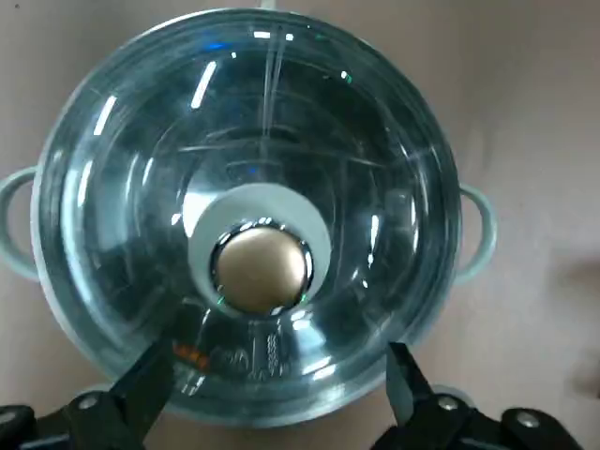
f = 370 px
1. Determine whether the round metal knob at (261, 271) is wider than 8.4 cm. Return a boolean.
False
2. Give the depth of the round metal knob at (261, 271) relative to the camera. I need it in centimetres.
14.7 cm
